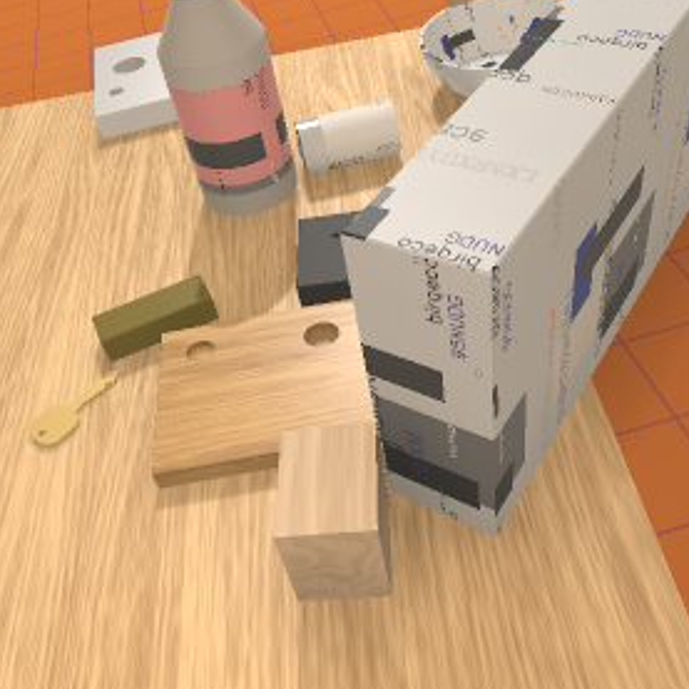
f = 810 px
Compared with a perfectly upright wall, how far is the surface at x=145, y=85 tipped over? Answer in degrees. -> approximately 88°
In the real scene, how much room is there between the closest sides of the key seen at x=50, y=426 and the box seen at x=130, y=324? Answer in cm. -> approximately 0.8 centimetres
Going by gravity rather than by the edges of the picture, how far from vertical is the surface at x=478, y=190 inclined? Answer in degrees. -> approximately 90°
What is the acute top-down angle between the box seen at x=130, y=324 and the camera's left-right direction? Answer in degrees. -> approximately 24°
